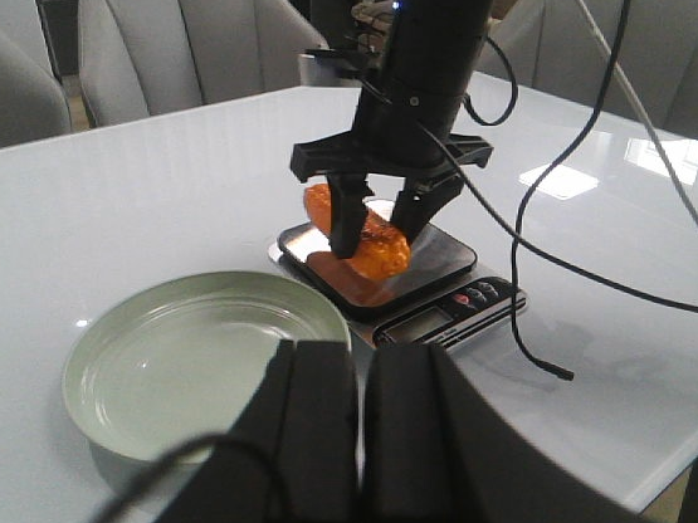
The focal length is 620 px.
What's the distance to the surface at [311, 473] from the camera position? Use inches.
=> The distance from the camera to the surface at [311, 473] is 3.1 in.
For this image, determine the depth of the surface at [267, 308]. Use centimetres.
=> The surface at [267, 308] has a depth from the camera of 51.4 cm.
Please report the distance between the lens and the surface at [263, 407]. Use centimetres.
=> The camera is separated from the surface at [263, 407] by 9.0 cm.
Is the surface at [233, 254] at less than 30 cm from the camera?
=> no
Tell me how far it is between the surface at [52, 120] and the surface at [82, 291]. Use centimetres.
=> The distance separating the surface at [52, 120] and the surface at [82, 291] is roughly 57.2 cm.
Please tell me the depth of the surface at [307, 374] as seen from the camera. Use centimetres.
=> The range from the camera to the surface at [307, 374] is 9.8 cm.
